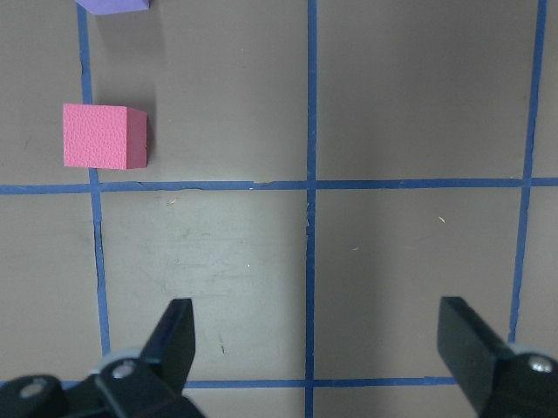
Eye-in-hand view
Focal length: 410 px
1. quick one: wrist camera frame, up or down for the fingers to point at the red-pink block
Up
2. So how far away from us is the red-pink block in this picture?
0.384 m
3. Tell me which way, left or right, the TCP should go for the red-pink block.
Left
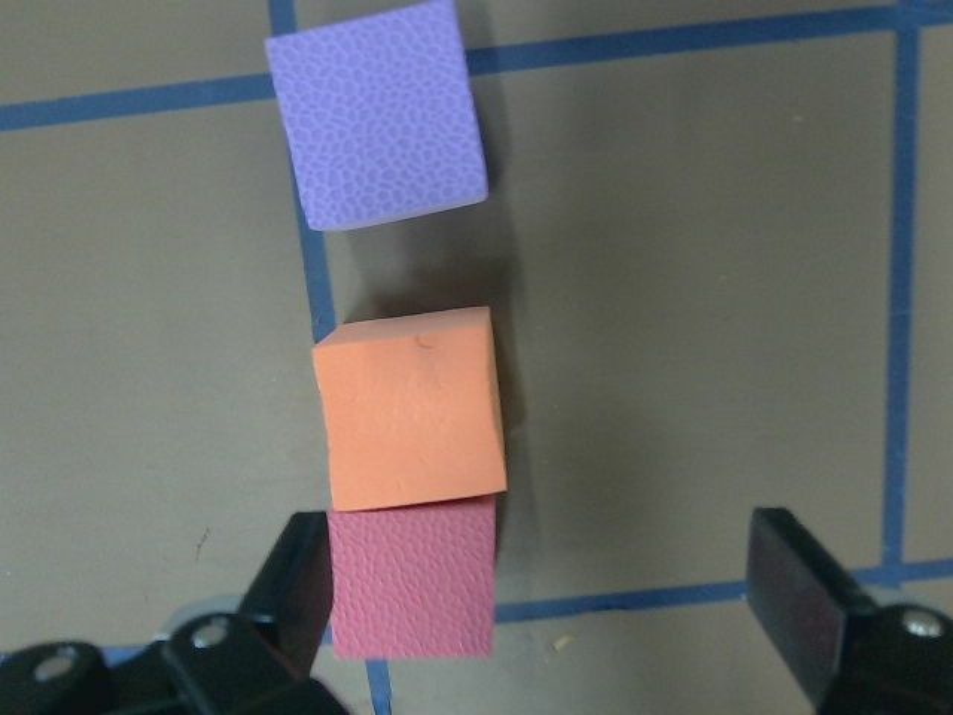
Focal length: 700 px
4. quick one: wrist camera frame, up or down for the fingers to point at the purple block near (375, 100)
Up
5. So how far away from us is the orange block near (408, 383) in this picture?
0.235 m
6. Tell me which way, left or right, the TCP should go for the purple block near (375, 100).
Left
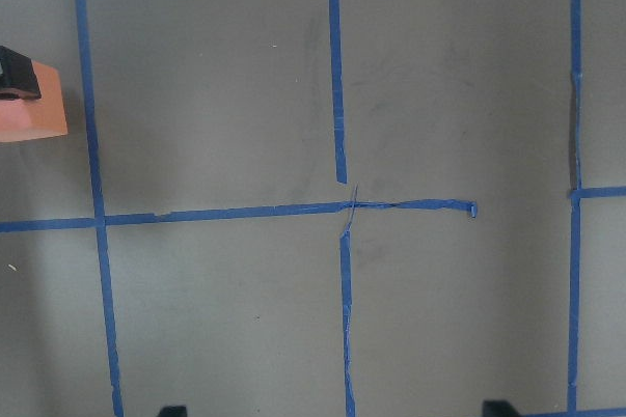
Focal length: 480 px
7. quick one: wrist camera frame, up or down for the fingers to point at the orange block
Up
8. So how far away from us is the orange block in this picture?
0.408 m
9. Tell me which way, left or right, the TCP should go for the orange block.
Left
